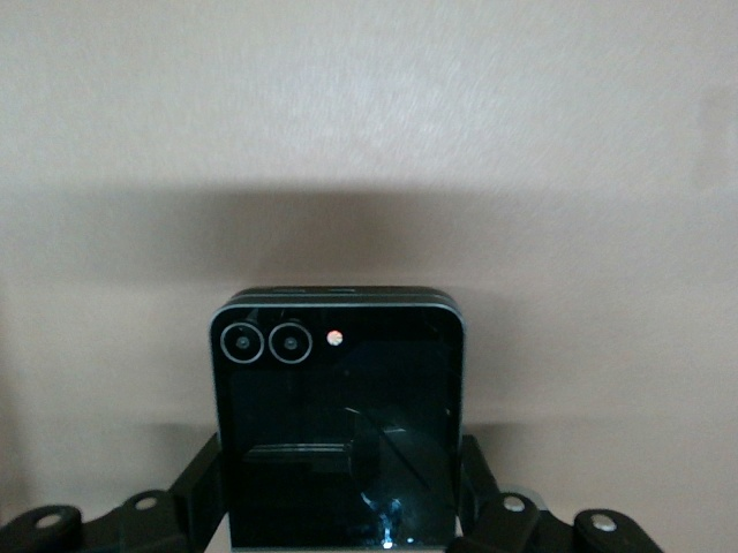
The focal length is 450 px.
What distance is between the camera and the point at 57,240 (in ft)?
0.438

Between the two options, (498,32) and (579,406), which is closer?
(498,32)

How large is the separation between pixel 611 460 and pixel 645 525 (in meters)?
0.032

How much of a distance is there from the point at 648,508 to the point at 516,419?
0.063 m

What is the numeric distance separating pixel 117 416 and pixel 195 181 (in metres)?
0.083

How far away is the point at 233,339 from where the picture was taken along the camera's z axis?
0.121 m

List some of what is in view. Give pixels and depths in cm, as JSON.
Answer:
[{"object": "squarish black phone", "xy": [338, 416], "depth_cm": 12.6}]

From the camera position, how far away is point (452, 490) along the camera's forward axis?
0.431 feet

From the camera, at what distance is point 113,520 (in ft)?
0.348

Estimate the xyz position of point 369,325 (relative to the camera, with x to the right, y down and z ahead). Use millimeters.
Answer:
(-1, 12, 121)

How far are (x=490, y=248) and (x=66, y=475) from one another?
16.1 cm

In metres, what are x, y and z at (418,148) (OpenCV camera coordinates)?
(0.013, -0.039, 0.130)

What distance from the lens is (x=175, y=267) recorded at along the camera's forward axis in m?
0.136

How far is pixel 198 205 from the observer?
13.2 cm

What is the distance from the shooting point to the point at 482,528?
9.9 centimetres

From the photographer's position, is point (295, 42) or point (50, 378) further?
point (50, 378)

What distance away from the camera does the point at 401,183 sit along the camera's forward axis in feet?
0.434
